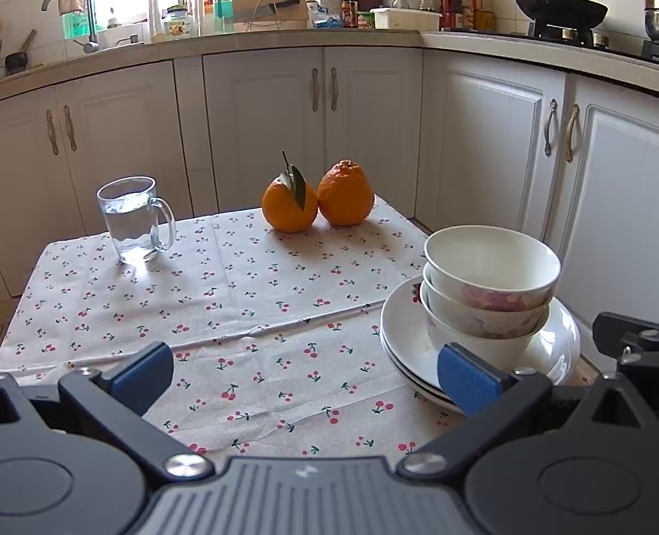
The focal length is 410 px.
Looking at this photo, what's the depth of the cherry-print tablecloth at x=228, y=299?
The depth is 439 mm.
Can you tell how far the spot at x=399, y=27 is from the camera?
About 1216 mm.
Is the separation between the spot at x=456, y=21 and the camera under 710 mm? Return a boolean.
False
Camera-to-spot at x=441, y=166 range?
I'd estimate 1361 mm.
